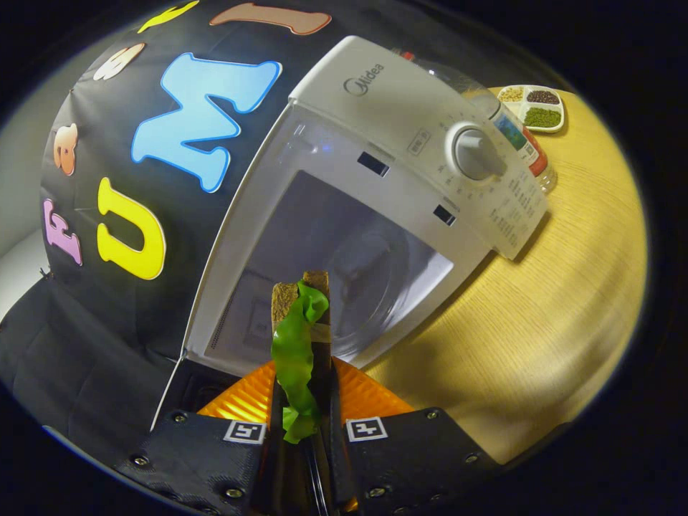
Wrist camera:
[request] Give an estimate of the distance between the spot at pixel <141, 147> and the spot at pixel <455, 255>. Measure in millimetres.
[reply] 657 millimeters
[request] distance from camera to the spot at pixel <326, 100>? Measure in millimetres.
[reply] 94 millimeters
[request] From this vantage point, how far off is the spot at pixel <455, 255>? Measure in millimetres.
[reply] 192 millimeters
